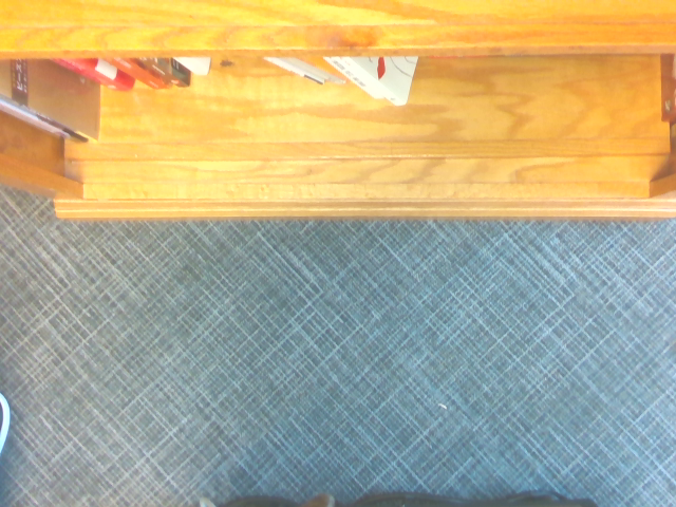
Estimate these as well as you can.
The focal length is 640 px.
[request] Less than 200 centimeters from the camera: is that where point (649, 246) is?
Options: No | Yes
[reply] Yes
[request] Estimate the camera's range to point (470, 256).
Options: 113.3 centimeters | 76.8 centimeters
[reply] 113.3 centimeters
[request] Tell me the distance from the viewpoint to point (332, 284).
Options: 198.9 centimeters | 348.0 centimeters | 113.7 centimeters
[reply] 113.7 centimeters
